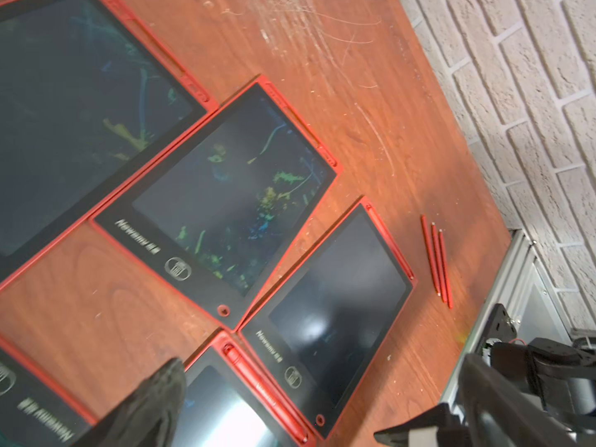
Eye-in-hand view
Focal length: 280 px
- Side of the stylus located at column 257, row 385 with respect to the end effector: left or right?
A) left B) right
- A
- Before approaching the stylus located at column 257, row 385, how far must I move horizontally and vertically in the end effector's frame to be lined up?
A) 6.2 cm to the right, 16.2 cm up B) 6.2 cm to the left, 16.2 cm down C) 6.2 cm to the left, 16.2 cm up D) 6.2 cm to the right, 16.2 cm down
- B
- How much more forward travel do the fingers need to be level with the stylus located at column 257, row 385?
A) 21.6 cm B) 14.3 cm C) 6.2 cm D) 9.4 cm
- D
